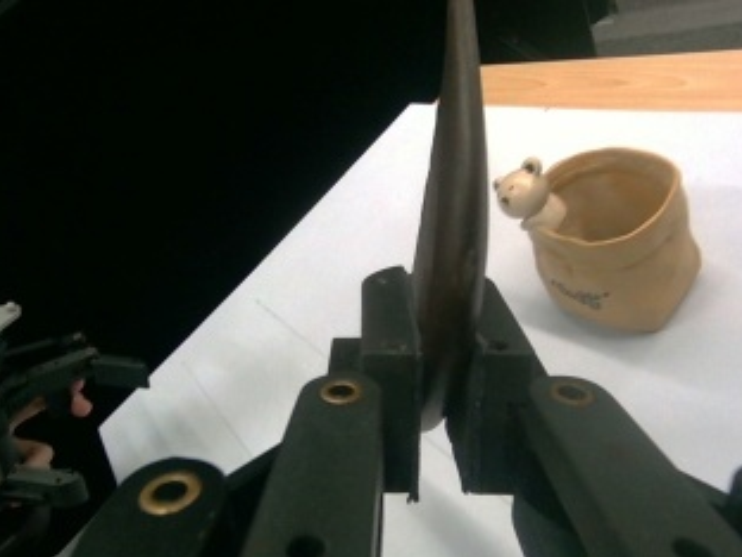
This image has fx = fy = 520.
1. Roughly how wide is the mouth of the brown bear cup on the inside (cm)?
6.8 cm
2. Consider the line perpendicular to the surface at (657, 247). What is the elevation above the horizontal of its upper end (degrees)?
1 deg
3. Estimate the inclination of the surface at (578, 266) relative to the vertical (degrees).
2 deg
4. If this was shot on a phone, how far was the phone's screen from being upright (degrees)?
36 deg
